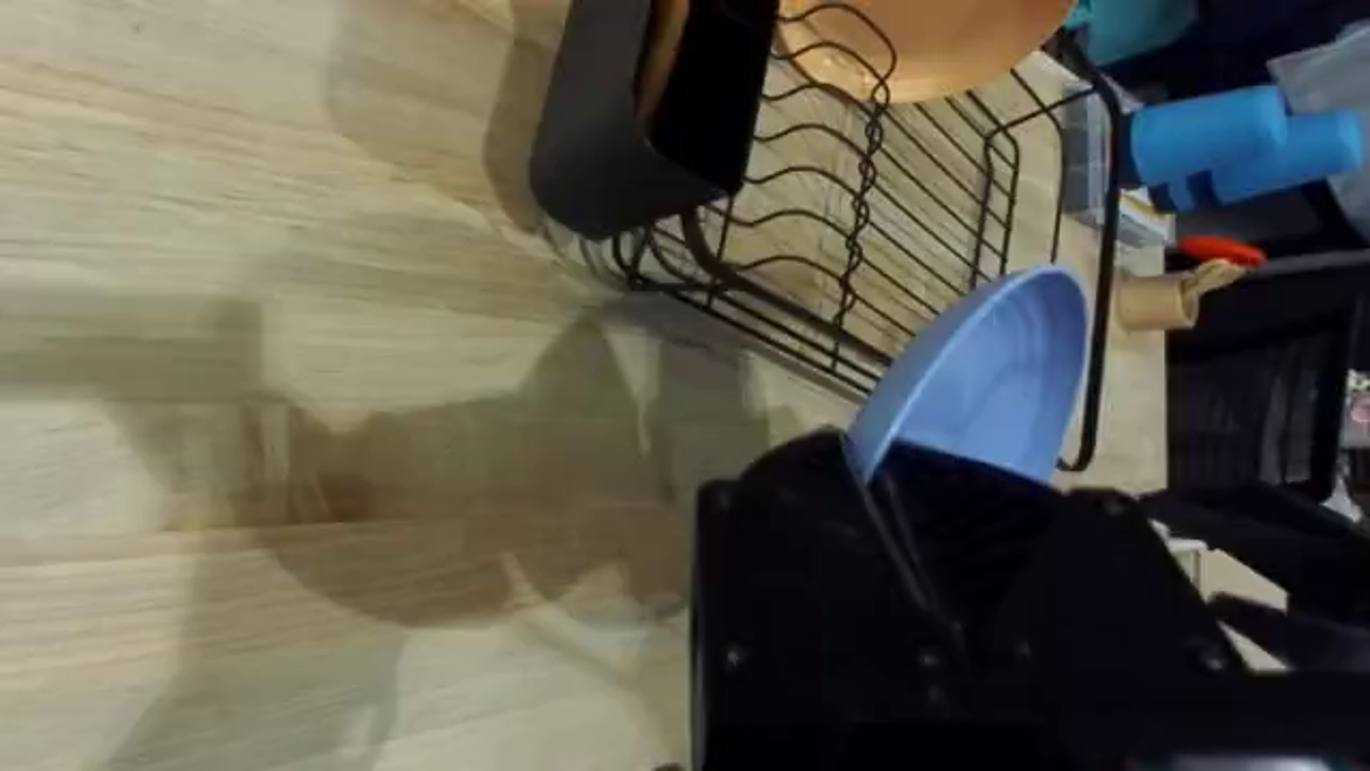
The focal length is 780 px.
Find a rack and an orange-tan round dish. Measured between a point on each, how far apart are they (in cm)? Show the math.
Rack: pixel (829, 258), depth ≈ 52.1 cm
Orange-tan round dish: pixel (957, 39), depth ≈ 50.0 cm
Offset across the image ≈ 15.7 cm
Depth offset = 52.1 - 50.0 = 2.1 cm
Straight-line distance = √(offset across the image² + depth offset²) = √(15.7² + 2.1²) = 15.8 cm
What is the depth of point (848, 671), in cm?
11.7
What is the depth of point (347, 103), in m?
0.325
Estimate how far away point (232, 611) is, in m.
0.291
